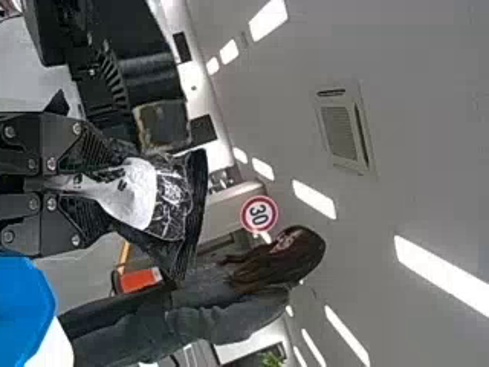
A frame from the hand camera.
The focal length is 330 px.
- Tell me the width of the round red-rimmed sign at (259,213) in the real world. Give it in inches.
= 17.4
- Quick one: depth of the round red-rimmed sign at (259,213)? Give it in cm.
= 402.2
